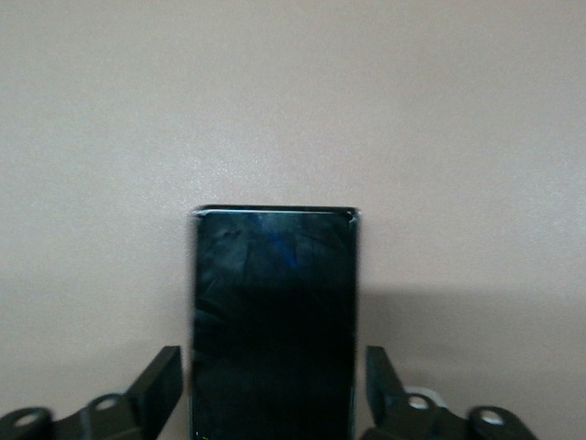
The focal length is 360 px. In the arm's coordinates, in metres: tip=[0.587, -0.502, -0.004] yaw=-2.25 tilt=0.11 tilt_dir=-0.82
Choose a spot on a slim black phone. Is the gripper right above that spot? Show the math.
Slim black phone: pixel (272, 321)
Spot straight below the gripper: (273, 358)
Gap right in the image ≈ 0.002 m
Gap up in the image ≈ 0.025 m
Image right, in the arm's axes = (cos(yaw), sin(yaw)) = (cos(-2.25), sin(-2.25)) = (-0.628, -0.778)
Image up, in the arm's axes = (-sin(yaw), cos(yaw)) = (0.778, -0.628)
Move = gap right * image right + gap up * image up = 0.002 * (-0.628, -0.778) + 0.025 * (0.778, -0.628) = (0.018, -0.017) m
Goal = tip + move = (0.587, -0.502) + (0.018, -0.017) = (0.605, -0.519) m
Length of the move = sqrt(0.018^2 + (-0.017)^2) = 0.025 m
Lined up (within 0.02 m)? 0.025 >= 0.02, so no
